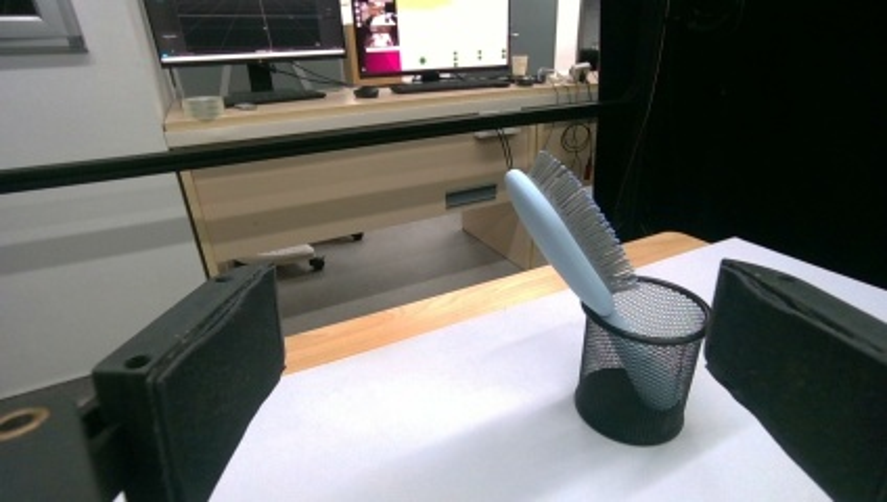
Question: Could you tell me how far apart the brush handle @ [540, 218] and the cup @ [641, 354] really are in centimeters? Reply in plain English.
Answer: The segment joining the brush handle @ [540, 218] and the cup @ [641, 354] has a length of 12.2cm.

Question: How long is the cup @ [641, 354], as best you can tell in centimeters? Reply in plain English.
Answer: The overall length of the cup @ [641, 354] works out to 12.7cm.

